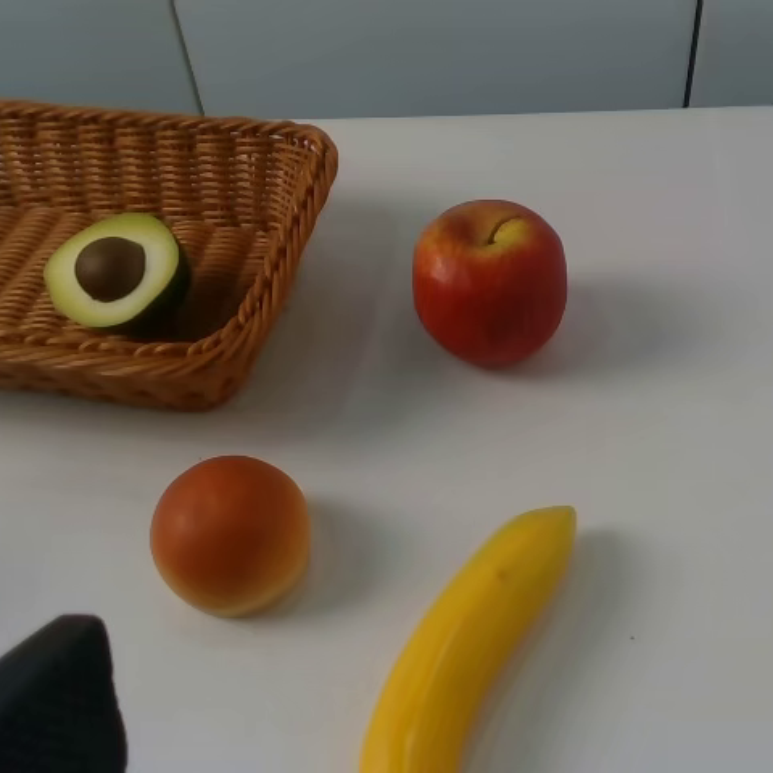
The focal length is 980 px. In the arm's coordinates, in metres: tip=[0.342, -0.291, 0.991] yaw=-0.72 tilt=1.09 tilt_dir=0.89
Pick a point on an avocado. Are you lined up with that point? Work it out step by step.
Avocado: at (116, 277)
Spot straight below the gripper: below the picture
Error right in the picture: about -0.184 m
Error up in the picture: about 0.312 m
Picture right, in the arm's axes = (cos(yaw), sin(yaw)) = (cos(-0.72), sin(-0.72)) = (0.752, -0.659)
Picture up, in the arm's axes = (-sin(yaw), cos(yaw)) = (0.659, 0.752)
Move = error right * picture right + error up * picture up = -0.184 * (0.752, -0.659) + 0.312 * (0.659, 0.752) = (0.067, 0.356) m
Goal = tip + move = (0.342, -0.291) + (0.067, 0.356) = (0.409, 0.065) m
Length of the move = sqrt(0.067^2 + 0.356^2) = 0.362 m
Lined up (within 0.02 m)? 0.362 >= 0.02, so no
